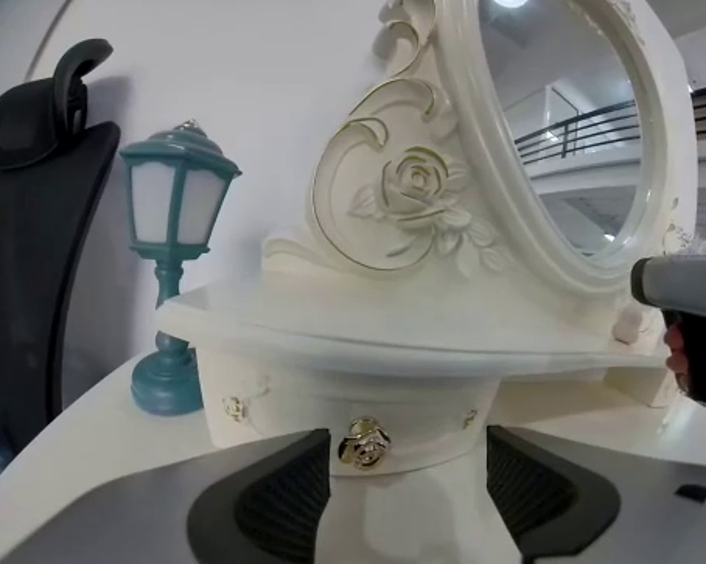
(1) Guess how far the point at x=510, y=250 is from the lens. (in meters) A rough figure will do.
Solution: It's about 0.21m away.
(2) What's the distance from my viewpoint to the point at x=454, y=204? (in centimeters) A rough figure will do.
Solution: I'd estimate 21cm.
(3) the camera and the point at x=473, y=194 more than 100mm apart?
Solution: Yes.
